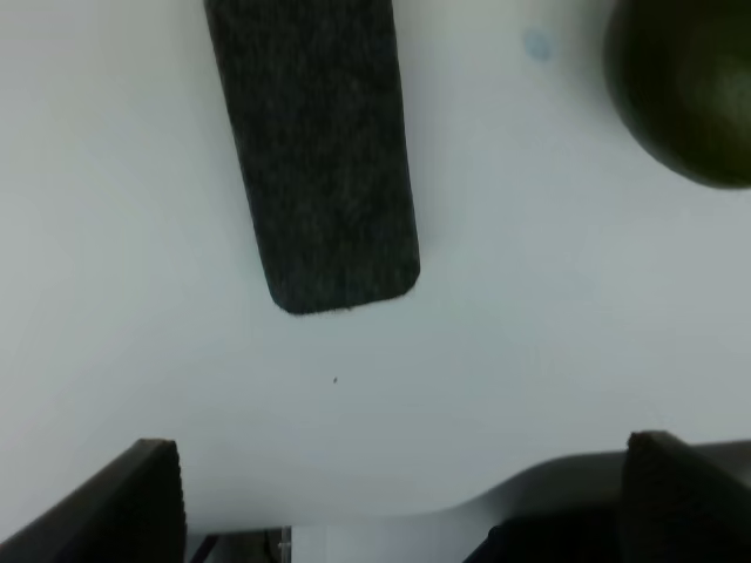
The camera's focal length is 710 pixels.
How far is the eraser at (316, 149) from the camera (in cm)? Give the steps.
Actual size ≈ 4.8 cm
Edge pixels: (239, 159), (405, 139)
Apparent size = √((405 − 239)² + (159 − 139)²) = 167 px
Depth = focal length × actual size ÷ apparent size = 710 × 4.8 ÷ 167 = 20.4 cm
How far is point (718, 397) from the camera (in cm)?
31.0
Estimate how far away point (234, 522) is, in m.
0.297
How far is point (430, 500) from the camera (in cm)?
31.1
